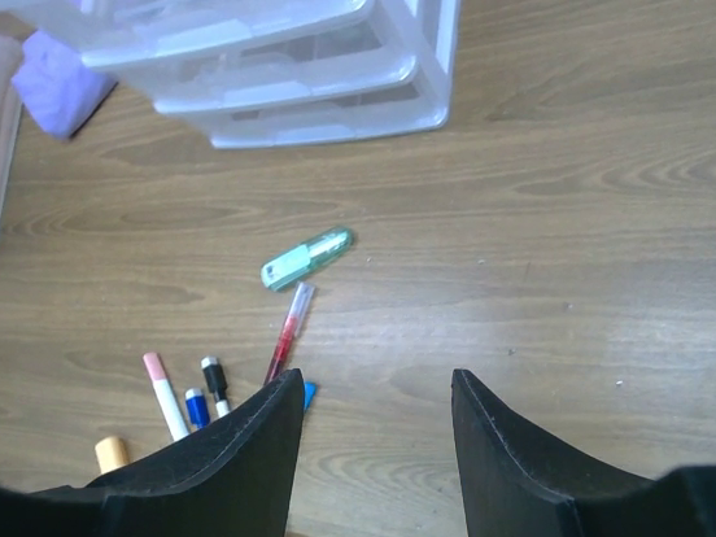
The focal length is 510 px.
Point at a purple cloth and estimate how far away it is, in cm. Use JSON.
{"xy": [60, 84], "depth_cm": 54.5}
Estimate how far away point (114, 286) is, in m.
0.517
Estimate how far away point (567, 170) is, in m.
0.352
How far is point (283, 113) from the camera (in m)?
0.401
